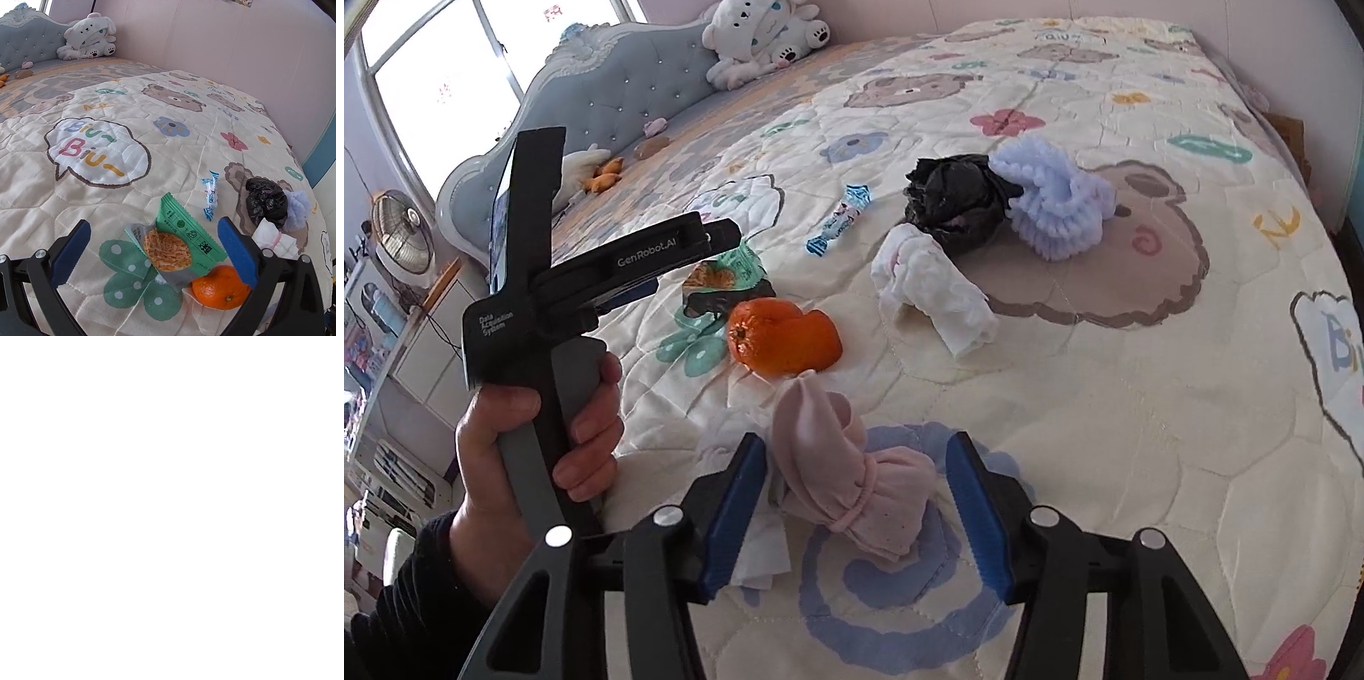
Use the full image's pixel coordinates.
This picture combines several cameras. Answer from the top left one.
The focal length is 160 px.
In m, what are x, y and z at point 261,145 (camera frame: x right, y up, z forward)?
(0.305, 0.074, 0.447)

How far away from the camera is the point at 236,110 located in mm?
733

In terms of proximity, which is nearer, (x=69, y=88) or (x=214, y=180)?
(x=214, y=180)

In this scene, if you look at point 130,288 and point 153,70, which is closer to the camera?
point 130,288

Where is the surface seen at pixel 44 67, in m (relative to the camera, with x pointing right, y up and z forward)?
(-0.970, 0.853, 0.799)

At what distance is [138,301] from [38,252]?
9.0 centimetres

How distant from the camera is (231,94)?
1110 mm

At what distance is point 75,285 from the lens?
8.6 centimetres

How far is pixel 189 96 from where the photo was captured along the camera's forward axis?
1.992 feet

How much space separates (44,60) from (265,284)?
1.97 m

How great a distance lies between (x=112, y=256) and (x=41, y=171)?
13.8 centimetres

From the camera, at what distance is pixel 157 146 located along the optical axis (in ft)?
0.86

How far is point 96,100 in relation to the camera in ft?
1.18

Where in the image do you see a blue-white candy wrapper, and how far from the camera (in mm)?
(210,194), 196 mm

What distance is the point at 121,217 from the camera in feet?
0.51

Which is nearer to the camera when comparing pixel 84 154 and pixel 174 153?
pixel 84 154

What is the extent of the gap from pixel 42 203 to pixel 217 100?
2.748 feet

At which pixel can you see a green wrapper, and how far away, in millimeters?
(188, 232), 128 millimeters

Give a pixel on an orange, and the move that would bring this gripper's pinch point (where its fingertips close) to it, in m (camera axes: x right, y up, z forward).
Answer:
(220, 287), offset (0.057, -0.055, -0.031)

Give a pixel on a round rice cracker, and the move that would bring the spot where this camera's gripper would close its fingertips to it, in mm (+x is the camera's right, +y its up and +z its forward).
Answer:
(167, 249), offset (12, -22, -16)

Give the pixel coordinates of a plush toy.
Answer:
(89, 36)

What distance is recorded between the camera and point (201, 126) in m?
0.39
